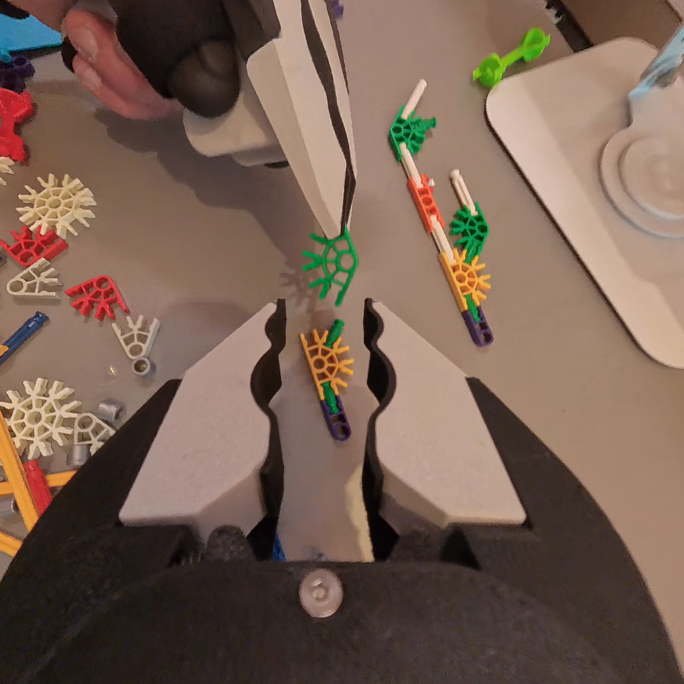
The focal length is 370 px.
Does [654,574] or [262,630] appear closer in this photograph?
[262,630]

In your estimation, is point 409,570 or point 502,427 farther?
point 502,427

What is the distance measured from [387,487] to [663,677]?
1.63 inches

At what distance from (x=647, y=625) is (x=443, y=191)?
23.5 centimetres

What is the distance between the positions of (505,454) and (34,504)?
0.20 m

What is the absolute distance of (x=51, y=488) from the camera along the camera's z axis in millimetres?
168

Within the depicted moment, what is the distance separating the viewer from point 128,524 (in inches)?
2.36

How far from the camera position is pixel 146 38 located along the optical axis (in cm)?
11.6

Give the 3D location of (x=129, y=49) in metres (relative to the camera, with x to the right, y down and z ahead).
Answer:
(-0.073, -0.099, 0.121)

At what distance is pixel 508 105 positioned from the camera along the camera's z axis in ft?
0.86

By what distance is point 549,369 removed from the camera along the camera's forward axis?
0.22 m

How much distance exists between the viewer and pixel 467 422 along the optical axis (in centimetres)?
8.2

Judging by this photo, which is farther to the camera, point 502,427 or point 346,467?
point 346,467

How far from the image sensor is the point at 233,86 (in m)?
0.13

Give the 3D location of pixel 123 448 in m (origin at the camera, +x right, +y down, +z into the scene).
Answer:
(-0.044, 0.022, 0.072)

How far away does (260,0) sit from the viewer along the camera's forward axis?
10.7cm

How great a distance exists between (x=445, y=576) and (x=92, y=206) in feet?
0.80

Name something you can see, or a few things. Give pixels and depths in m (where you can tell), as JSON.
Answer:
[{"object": "long joined chain", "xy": [426, 205]}, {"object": "table", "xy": [195, 195], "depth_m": 0.214}, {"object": "pale base plate", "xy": [550, 195], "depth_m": 0.249}, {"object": "green connector", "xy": [333, 264]}]
